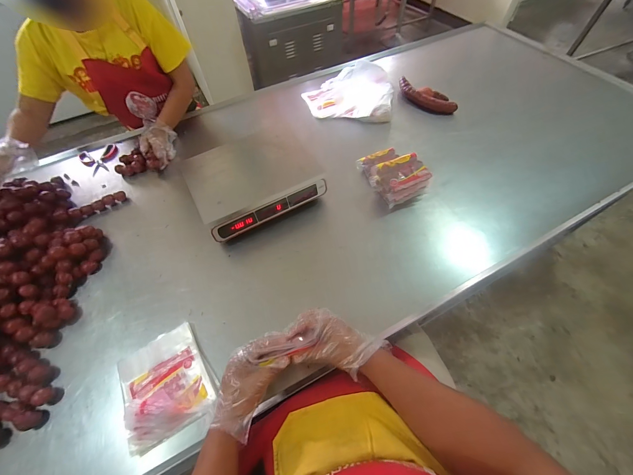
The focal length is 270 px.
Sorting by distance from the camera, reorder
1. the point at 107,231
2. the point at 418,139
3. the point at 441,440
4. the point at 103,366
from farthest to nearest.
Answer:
the point at 418,139 → the point at 107,231 → the point at 103,366 → the point at 441,440

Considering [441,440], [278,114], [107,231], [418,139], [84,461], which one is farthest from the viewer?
[278,114]

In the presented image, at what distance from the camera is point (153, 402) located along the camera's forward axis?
50.2cm

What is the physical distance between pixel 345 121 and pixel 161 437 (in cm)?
103.4

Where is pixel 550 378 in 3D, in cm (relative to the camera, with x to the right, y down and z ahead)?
(110.2, 66.5, 125.3)

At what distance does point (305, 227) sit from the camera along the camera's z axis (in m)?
0.780

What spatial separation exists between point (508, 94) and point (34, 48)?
1787 millimetres

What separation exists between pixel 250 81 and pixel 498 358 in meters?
2.231

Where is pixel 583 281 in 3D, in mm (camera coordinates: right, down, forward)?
(1501, 249, 1495)

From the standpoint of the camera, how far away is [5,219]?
66.7 cm

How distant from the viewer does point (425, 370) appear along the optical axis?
1.797ft

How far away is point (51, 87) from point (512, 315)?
2.128 meters

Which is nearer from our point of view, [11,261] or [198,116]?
[11,261]

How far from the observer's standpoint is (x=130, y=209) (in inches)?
32.74

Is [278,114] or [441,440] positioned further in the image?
[278,114]

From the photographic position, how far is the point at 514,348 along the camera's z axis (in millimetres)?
1319

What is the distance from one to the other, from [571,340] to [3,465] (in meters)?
2.092

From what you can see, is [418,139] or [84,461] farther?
[418,139]

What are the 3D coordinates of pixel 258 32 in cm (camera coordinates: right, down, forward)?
(-34.7, -123.0, 160.0)

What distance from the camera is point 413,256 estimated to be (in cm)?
72.8

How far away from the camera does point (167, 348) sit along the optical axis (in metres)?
0.597

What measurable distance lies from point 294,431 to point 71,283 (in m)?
0.657

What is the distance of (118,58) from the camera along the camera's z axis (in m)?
0.809
